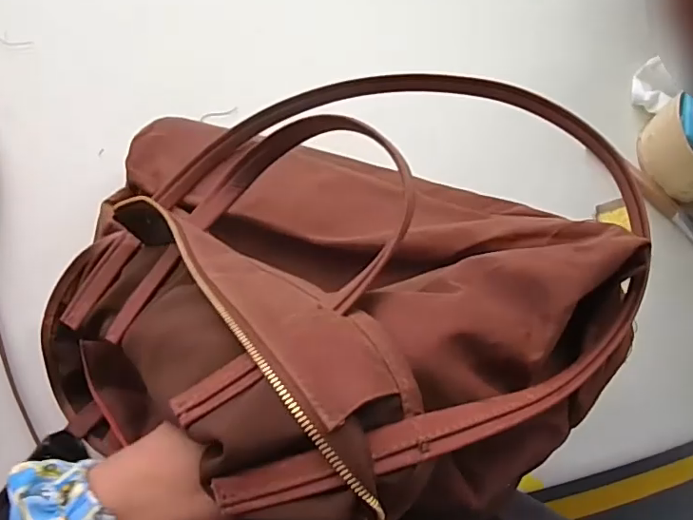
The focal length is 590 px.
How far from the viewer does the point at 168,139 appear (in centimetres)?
44.3

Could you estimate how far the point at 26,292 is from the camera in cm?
46.7

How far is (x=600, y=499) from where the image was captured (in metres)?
0.465

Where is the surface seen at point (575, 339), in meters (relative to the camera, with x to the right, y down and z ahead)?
(0.108, 0.037, 0.257)

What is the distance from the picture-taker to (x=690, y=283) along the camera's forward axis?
49.3 centimetres

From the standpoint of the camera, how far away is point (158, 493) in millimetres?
215

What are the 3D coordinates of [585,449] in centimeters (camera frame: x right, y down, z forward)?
(21.6, 16.6, 46.8)

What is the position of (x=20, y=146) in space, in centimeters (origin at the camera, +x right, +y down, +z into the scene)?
(-31.4, -11.0, 49.6)

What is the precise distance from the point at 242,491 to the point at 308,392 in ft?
0.142

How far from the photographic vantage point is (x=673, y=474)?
0.472 meters

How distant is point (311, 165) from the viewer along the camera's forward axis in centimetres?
41.3

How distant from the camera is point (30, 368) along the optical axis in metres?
0.448

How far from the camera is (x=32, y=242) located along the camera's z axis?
0.478 meters
